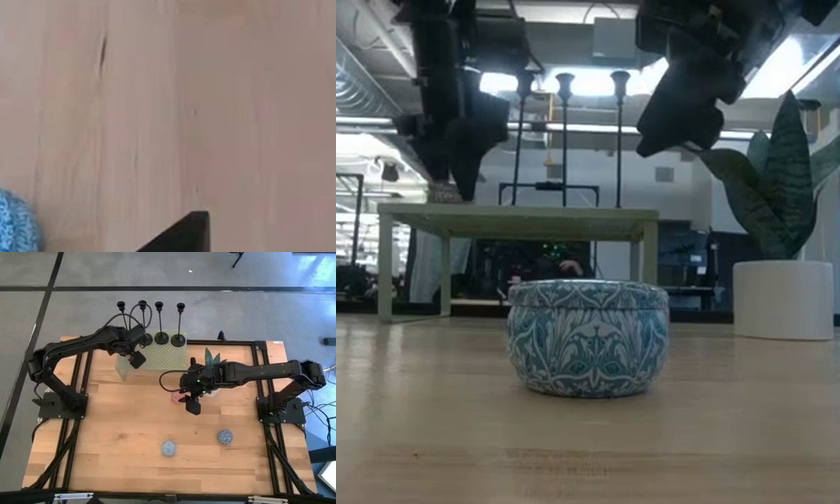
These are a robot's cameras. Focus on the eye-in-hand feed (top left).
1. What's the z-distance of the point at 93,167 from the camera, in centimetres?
approx. 31.2cm
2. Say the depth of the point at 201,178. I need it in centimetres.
approx. 28.7cm
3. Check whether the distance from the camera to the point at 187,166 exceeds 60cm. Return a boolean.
false
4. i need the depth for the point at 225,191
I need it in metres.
approx. 0.280m
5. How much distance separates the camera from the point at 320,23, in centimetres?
approx. 30.1cm
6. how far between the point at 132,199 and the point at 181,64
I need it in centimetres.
approx. 9.1cm
